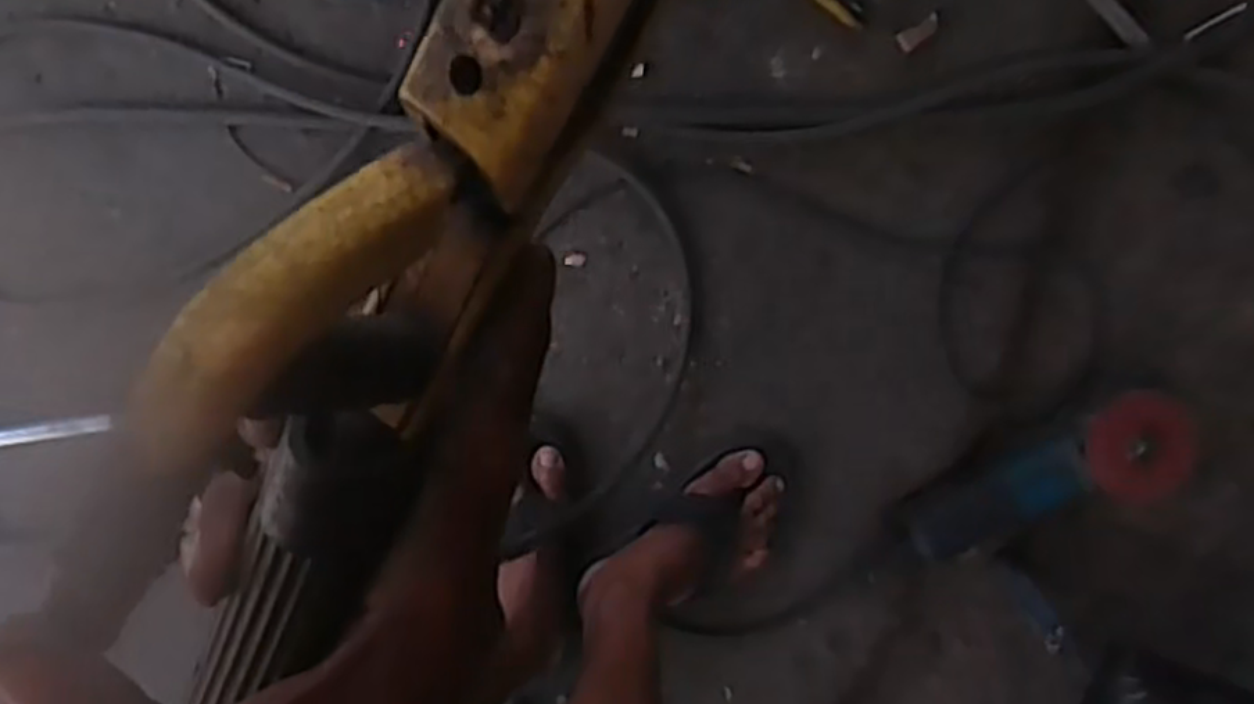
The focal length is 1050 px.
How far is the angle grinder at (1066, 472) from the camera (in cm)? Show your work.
Edges: (917, 554), (1191, 418)
True size ≈ 30.0 cm
Size in the image = √((1191 - 917)² + (554 - 418)²) = 306 px
Distance from the camera = focal length × true size / size in the image = 1050 × 30.0 / 306 = 102.9 cm
